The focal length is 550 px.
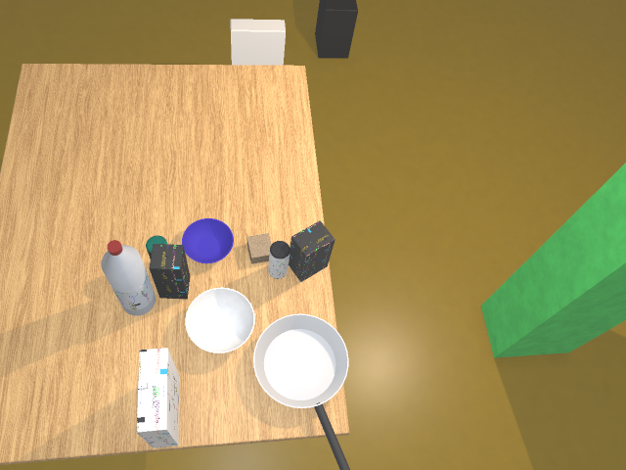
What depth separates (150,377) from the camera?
115.7 cm

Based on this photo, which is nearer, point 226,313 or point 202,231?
point 226,313

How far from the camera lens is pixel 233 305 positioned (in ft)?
4.826

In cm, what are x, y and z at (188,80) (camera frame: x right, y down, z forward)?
(-41.5, -51.2, 184.5)

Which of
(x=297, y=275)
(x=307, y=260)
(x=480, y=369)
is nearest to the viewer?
(x=307, y=260)

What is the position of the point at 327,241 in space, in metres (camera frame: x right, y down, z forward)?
(0.036, 0.016, 1.423)

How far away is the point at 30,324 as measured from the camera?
4.616 ft

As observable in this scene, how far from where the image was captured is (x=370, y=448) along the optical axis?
2214 millimetres

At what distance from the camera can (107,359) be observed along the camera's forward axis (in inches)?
54.53

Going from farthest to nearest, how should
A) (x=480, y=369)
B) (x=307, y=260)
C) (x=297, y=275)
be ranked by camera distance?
1. (x=480, y=369)
2. (x=297, y=275)
3. (x=307, y=260)

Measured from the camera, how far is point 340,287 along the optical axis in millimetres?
2536

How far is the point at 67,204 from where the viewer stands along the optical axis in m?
1.580

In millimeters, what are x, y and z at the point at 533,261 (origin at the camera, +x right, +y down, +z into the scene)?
(832, 101, 2094)

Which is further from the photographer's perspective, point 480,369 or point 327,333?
point 480,369

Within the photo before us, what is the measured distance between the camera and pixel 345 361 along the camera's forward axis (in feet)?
4.614

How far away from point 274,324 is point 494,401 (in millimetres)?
1357

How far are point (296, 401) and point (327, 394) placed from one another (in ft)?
0.254

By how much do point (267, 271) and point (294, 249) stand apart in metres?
0.143

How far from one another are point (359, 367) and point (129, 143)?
51.87 inches

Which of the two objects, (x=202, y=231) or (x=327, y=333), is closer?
(x=327, y=333)

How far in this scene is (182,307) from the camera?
4.822 feet

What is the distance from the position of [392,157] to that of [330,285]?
1.530 meters

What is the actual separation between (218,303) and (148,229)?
307 millimetres
